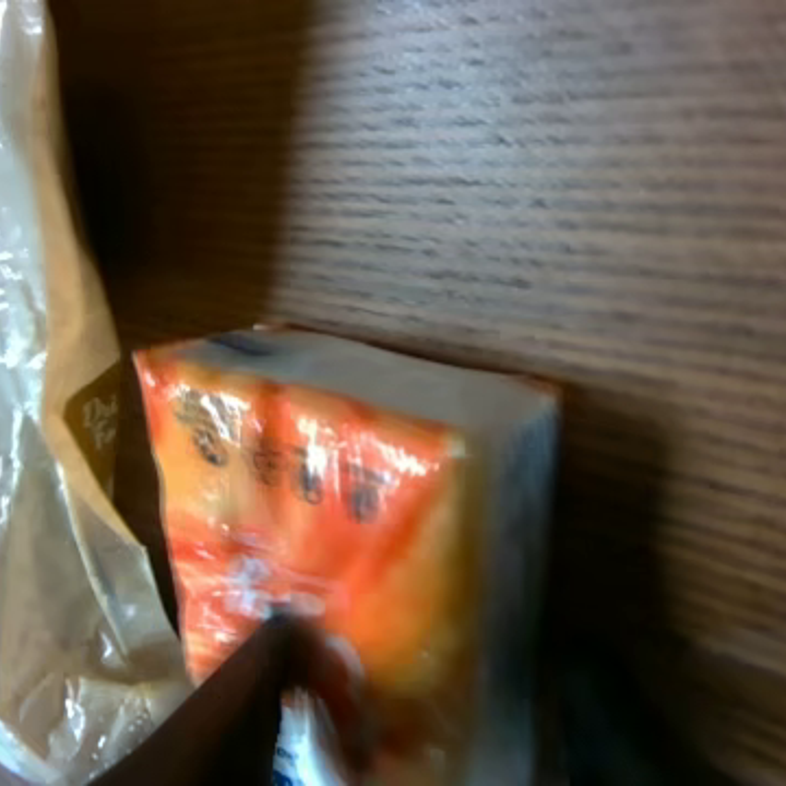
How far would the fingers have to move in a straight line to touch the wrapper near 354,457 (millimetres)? 36 mm
